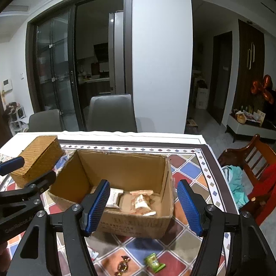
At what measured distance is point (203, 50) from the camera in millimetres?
2795

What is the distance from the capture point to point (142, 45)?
104.4 cm

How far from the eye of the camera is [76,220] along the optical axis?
59mm

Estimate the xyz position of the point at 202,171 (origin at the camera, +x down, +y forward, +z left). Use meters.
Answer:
(0.122, 0.432, -0.238)

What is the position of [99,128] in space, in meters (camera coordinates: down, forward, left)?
(-0.082, 1.069, 0.326)

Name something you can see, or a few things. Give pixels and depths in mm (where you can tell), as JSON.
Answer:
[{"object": "woven lidded basket", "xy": [38, 157], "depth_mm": 381}, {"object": "open cardboard box", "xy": [137, 229], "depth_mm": 197}, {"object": "green candy", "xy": [154, 262]}, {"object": "clear white packet", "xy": [113, 197]}, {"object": "brown wrapped candy", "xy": [123, 264]}]

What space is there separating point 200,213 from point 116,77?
1618 millimetres

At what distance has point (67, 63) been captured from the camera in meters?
1.288

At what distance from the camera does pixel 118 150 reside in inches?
21.92

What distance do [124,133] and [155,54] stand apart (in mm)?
917

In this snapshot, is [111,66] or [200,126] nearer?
[111,66]

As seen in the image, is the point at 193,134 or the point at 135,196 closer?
the point at 135,196

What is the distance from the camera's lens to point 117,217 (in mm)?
174

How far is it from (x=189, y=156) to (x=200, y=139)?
0.556 feet

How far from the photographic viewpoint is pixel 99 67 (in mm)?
3276

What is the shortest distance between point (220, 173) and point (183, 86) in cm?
106.4

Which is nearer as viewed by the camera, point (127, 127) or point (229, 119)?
point (127, 127)

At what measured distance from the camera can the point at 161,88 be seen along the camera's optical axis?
126.7cm
